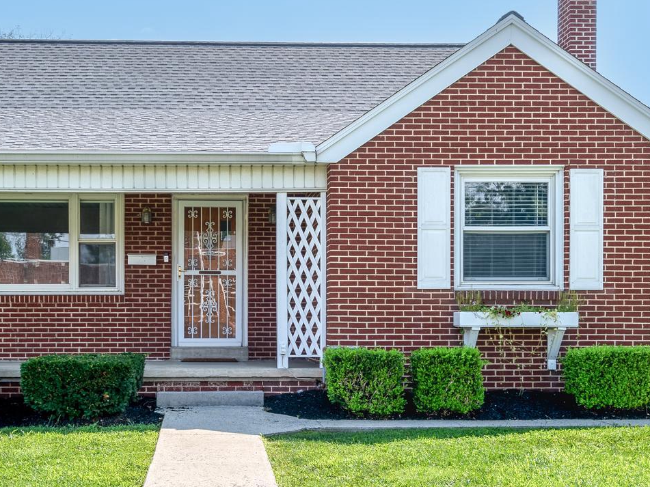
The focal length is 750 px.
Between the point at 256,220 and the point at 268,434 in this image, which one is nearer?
the point at 268,434

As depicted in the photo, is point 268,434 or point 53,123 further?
point 53,123

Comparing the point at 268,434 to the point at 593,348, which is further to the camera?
the point at 593,348

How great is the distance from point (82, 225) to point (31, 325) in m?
1.51

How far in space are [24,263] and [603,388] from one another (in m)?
7.21

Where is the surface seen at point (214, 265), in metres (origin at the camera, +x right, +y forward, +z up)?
(-1.56, 10.38, -0.31)

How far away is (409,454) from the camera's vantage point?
20.5 ft

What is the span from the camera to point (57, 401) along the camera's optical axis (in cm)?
737

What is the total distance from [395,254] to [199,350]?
3158mm

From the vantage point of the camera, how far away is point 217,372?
8.70 meters

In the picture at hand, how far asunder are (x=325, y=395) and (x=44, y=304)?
4.01 meters

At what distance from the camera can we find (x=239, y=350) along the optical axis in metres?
10.3

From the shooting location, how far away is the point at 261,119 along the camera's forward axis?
10.1 metres

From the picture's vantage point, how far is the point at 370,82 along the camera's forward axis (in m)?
11.9

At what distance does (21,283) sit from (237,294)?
116 inches

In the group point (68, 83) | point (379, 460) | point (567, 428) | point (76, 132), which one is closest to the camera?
point (379, 460)

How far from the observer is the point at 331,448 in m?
6.48

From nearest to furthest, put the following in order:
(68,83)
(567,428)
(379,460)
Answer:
(379,460)
(567,428)
(68,83)

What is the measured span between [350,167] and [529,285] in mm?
2504

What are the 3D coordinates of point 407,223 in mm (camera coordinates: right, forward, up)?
(916, 8853, 226)

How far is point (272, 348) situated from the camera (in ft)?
33.8

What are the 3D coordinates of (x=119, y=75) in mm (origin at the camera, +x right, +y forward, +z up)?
(-3204, 11419, 2624)

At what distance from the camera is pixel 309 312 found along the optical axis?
9.14 metres
